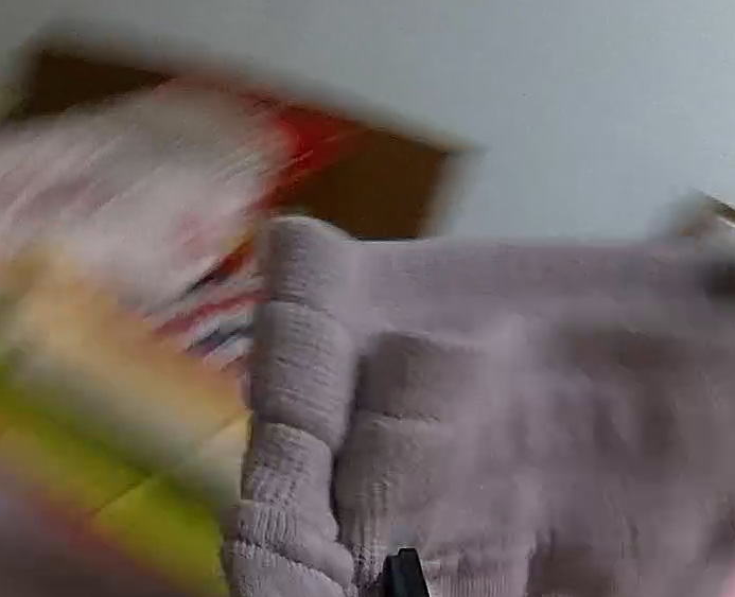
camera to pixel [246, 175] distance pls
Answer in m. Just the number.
1.35

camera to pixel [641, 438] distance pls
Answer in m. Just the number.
0.14

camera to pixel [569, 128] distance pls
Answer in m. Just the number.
1.64

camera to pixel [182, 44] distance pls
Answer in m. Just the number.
1.87

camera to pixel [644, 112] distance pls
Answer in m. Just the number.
1.58

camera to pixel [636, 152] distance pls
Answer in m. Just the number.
1.60

